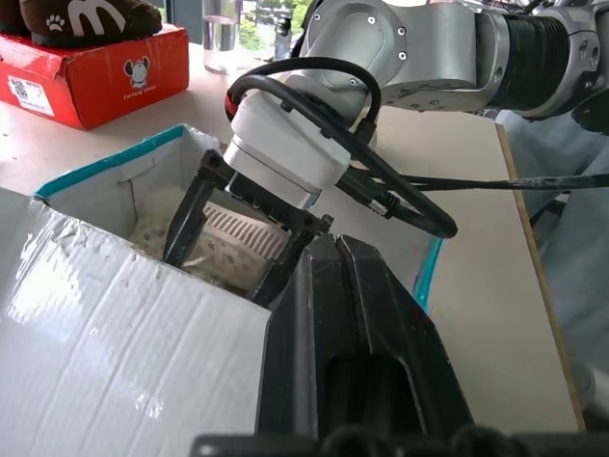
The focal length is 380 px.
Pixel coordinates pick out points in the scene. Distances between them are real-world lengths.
Judging from the image, how far is pixel (17, 18) from pixel (359, 13)?
=> ~41.9 centimeters
What is the direct line distance between pixel (550, 94) and pixel (371, 164)?
=> ~15.9 centimeters
Which sits in front relative to the camera, pixel (17, 18) or pixel (328, 183)?
=> Pixel (328, 183)
Pixel (550, 94): how much farther than pixel (371, 164)?
=> ~7.9 centimeters
